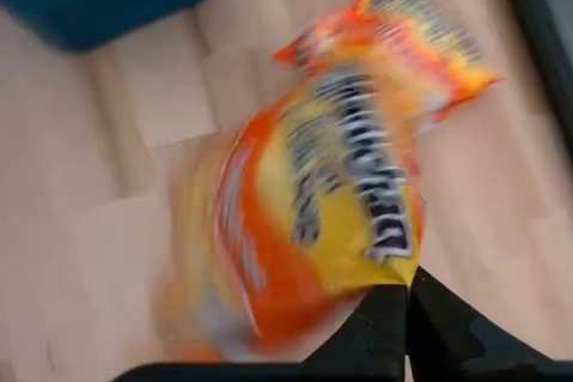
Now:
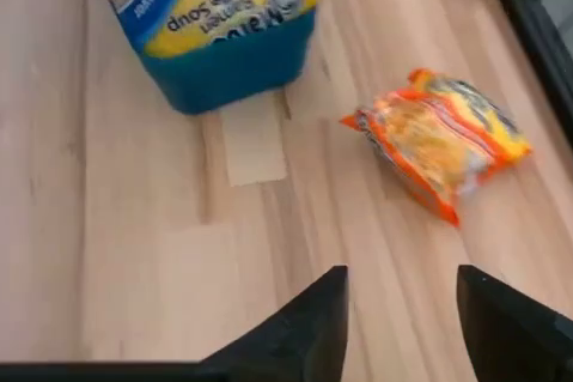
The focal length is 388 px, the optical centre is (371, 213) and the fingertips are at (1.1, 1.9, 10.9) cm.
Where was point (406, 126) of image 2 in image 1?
[354, 62]
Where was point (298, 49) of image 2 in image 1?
out of view
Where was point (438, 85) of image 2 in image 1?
[391, 3]
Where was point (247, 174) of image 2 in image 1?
[166, 132]
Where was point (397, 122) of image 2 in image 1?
[343, 57]
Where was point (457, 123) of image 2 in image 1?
[413, 57]
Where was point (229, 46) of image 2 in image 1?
out of view
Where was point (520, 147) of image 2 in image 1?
[484, 79]
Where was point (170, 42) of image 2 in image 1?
out of view
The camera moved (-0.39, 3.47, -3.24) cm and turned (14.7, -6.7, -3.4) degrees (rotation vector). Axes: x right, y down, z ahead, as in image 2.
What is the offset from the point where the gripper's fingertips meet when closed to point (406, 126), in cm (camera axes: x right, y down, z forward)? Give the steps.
Same point in image 1: (354, 62)
Lens distortion: small
With the camera's turn undone = (354, 62) rotated by (-14.7, 6.7, 3.4) degrees = (405, 169)
Disparity in y = 169 - 126 = 43 px
Pixels from centre = 169 - 213 = -44 px
Depth = (focal length * move down - pixels from centre * move ahead) / disparity = (388 * 3.47 - (-44) * (-3.24)) / 43 = (1346.36 - 142.56) / 43 = 1203.8 / 43 = 28.0 cm
Right of the camera = (x - centre x) * depth / focal length = (406 - 371) * 28.0 / 388 = 2.5 cm
Down from the camera = (y - centre y) * depth / focal length = (126 - 213) * 28.0 / 388 = -6.3 cm
From the fingertips = (right, down, depth) - fingertips = (2.5, -6.3, 28.0) - (1.1, 1.9, 10.9) = (1.4, -8.2, 17.1) cm
Would closing now pinch that exact spot? no
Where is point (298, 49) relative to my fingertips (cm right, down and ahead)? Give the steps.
Same point in image 1: out of view, so can't triangulate
Estimated depth: about 28.9 cm
Right of the camera = (x - centre x) * depth / focal length = (298 - 371) * 28.9 / 388 = -5.4 cm
Down from the camera = (y - centre y) * depth / focal length = (49 - 213) * 28.9 / 388 = -12.2 cm
From the fingertips = (right, down, depth) - fingertips = (-5.4, -12.2, 28.9) - (1.1, 1.9, 10.9) = (-6.5, -14.1, 18.0) cm
Would closing now pinch that exact spot? no
